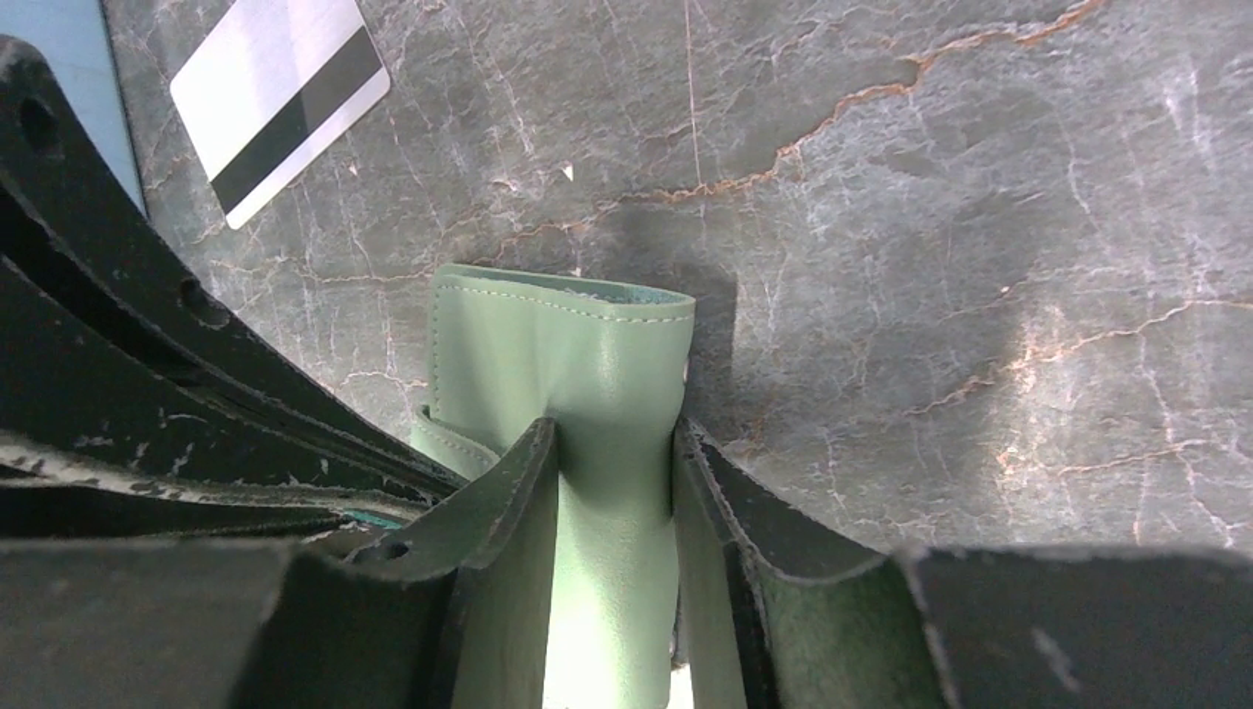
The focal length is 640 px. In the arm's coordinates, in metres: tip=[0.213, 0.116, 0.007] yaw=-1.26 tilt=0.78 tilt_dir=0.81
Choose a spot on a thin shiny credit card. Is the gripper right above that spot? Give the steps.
Thin shiny credit card: at (280, 80)
Going straight down, the gripper lands at: (616, 428)
Error right in the image ≈ -0.118 m
Error up in the image ≈ 0.088 m
Image right, in the arm's axes = (cos(yaw), sin(yaw)) = (cos(-1.26), sin(-1.26)) = (0.306, -0.952)
Image up, in the arm's axes = (-sin(yaw), cos(yaw)) = (0.952, 0.306)
Move = error right * image right + error up * image up = -0.118 * (0.306, -0.952) + 0.088 * (0.952, 0.306) = (0.048, 0.139) m
Goal = tip + move = (0.213, 0.116) + (0.048, 0.139) = (0.261, 0.255) m
Length of the move = sqrt(0.048^2 + 0.139^2) = 0.147 m
Lined up (within 0.02 m)? 0.147 >= 0.02, so no
